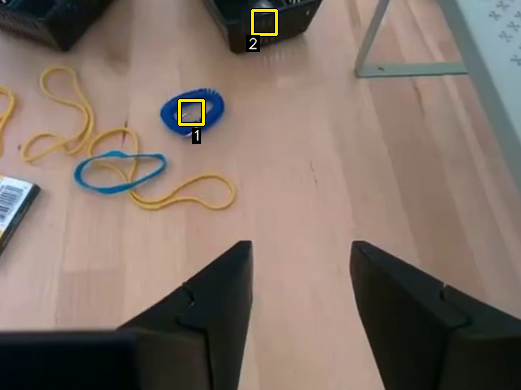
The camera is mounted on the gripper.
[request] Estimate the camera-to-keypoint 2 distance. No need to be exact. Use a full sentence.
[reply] From the viewpoint of this photo, keypoint 2 is 343 mm away.
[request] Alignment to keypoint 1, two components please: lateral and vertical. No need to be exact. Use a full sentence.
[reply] To face keypoint 1 head-on, the hand should translate 87 mm to the left and 12 mm up.
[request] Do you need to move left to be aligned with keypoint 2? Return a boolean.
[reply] true
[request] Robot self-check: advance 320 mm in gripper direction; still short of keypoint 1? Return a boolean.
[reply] false
